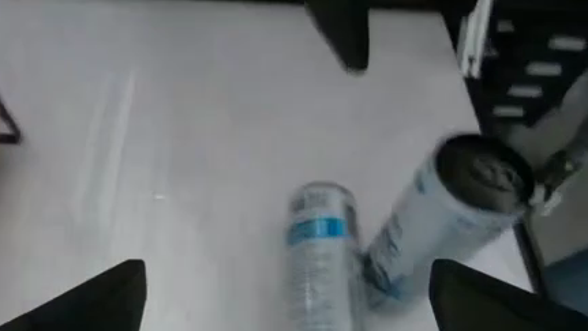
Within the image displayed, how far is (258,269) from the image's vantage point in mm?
359

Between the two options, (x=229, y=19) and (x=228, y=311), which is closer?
(x=228, y=311)

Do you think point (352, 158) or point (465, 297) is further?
point (352, 158)

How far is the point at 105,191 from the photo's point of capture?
380mm

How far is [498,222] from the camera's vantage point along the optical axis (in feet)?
0.784

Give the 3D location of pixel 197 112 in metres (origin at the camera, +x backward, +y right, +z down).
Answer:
(-0.448, -0.100, -0.054)

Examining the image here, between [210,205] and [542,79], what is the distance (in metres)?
0.528

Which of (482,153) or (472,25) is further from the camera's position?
(472,25)

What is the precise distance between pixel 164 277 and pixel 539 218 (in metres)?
1.379

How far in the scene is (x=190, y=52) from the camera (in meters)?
0.496

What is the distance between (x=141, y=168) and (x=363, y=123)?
227 mm

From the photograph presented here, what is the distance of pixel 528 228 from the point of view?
0.417m

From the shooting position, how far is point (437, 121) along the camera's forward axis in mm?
482

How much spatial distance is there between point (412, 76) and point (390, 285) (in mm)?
281

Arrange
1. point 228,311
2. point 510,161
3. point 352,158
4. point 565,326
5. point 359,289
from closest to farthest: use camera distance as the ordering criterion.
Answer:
point 565,326
point 510,161
point 359,289
point 228,311
point 352,158

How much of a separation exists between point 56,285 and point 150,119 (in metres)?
0.184

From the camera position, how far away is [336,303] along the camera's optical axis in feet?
0.958

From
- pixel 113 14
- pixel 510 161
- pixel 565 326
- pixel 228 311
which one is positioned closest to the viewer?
pixel 565 326

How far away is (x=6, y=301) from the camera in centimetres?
31.1

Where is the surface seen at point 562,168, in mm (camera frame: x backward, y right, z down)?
(-1461, 822, 13)

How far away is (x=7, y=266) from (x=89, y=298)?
32.4 centimetres

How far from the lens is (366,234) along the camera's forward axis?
0.393 metres

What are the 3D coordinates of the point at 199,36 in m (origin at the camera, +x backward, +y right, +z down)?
(-0.514, -0.110, -0.149)
